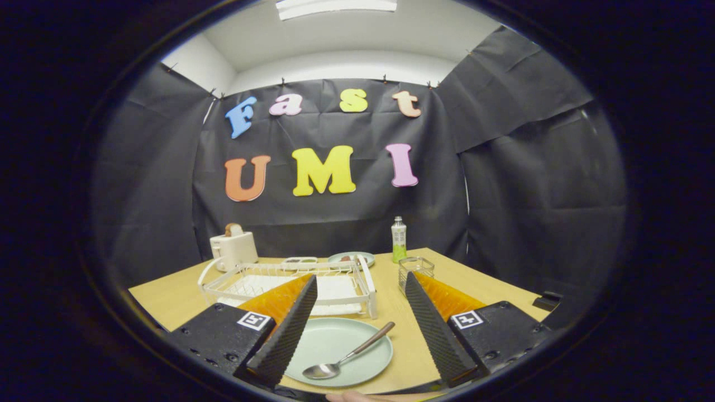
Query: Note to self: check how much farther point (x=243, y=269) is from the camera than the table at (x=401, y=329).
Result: Roughly 20.8 centimeters.
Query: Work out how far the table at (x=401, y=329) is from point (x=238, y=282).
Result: Roughly 48.0 centimeters.
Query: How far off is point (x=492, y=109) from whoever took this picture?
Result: Roughly 62.3 centimeters.
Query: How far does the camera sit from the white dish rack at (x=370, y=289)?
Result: Roughly 30.3 centimeters.
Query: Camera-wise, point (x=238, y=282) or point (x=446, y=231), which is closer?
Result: Point (x=238, y=282).
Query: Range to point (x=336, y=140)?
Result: Roughly 96.1 centimeters.
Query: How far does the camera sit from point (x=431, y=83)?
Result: Roughly 108.1 centimeters.
